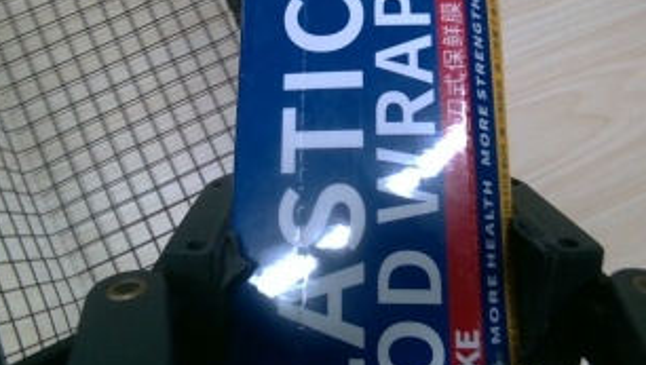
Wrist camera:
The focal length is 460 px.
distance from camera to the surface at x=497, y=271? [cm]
7.6

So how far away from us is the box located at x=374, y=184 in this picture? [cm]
7.9

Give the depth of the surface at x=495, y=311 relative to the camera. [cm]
7.4

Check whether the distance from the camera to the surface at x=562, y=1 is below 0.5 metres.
Yes.

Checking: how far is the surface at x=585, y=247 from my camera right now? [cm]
7.1

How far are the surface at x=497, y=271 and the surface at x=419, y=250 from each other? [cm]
1.3

